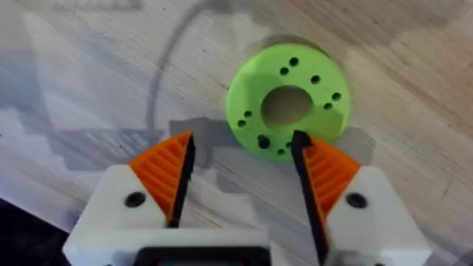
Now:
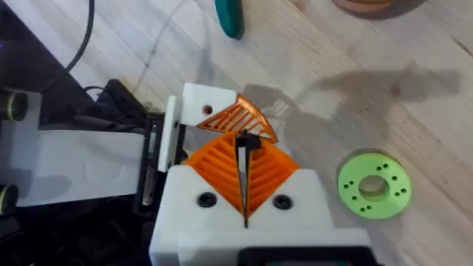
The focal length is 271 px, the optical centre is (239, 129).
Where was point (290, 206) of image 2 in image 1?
on the gripper
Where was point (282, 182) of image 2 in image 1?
on the gripper
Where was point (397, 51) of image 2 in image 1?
out of view
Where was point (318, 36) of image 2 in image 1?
out of view
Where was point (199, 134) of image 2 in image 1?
out of view
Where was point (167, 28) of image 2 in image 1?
out of view
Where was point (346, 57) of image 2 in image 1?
out of view
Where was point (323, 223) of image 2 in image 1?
on the gripper
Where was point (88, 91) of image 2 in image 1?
out of view
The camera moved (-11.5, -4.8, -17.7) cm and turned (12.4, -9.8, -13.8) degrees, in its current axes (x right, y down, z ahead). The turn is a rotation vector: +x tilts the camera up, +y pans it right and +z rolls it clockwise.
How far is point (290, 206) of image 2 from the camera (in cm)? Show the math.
Match in image 1: it moves with the camera, so can't triangulate
Estimated depth ≈ 13.4 cm
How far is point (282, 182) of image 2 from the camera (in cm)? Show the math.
Match in image 1: it moves with the camera, so can't triangulate
Estimated depth ≈ 15.4 cm
